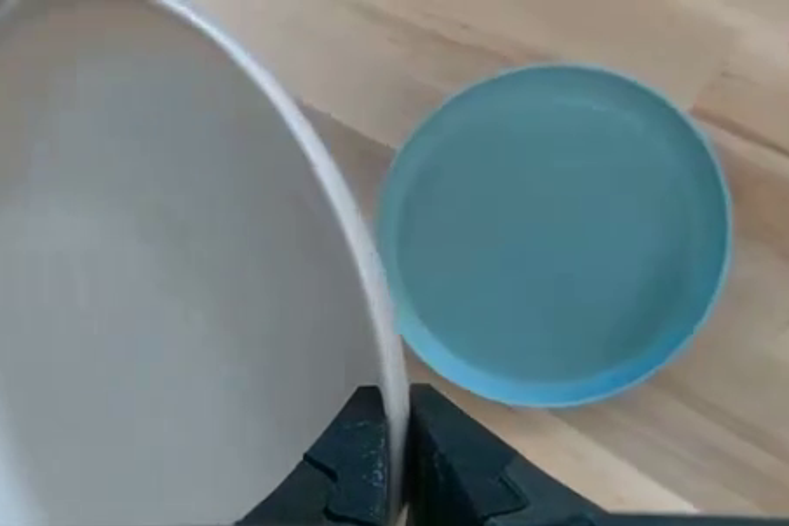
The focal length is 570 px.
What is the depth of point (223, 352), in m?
0.15
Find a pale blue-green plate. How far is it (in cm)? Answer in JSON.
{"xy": [552, 220], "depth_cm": 32.2}
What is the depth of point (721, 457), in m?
0.30
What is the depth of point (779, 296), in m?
0.28
